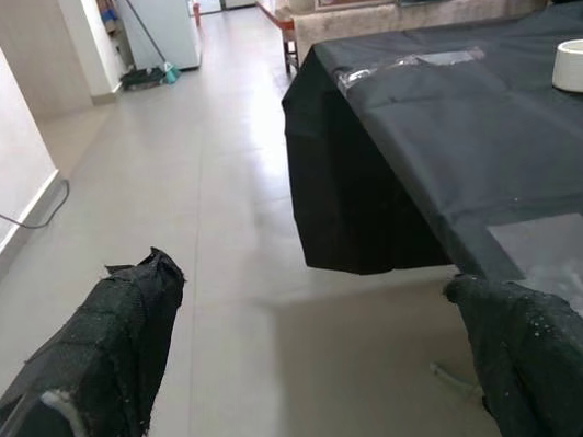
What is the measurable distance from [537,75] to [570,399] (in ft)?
1.652

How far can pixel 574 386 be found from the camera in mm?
64

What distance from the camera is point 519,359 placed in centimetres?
7.7

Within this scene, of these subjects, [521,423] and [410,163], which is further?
[410,163]

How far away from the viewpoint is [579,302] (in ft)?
0.656

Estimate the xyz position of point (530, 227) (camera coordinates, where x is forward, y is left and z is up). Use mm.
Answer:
(252, -136, -5)

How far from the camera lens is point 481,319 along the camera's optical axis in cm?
9.2

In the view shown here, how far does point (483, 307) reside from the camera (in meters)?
0.091

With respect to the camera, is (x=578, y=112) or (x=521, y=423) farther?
(x=578, y=112)

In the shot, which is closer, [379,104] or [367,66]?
[379,104]

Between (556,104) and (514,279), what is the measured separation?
0.264 meters

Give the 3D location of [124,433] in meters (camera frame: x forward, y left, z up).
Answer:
(0.072, 0.027, -0.035)

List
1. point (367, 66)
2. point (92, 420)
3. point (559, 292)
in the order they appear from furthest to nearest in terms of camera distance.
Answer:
point (367, 66) → point (559, 292) → point (92, 420)

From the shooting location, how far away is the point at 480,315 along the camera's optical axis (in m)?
0.093

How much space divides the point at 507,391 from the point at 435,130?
1.093ft

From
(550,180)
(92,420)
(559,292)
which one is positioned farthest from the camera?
(550,180)

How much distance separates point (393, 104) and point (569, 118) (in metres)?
0.155

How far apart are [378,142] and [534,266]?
220 mm

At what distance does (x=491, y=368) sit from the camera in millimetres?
87

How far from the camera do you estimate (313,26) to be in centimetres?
103.5

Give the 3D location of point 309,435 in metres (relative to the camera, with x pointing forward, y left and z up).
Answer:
(0.899, -0.037, -0.441)

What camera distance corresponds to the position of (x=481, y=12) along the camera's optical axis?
1078 millimetres

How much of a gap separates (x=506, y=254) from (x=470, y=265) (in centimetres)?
1.9
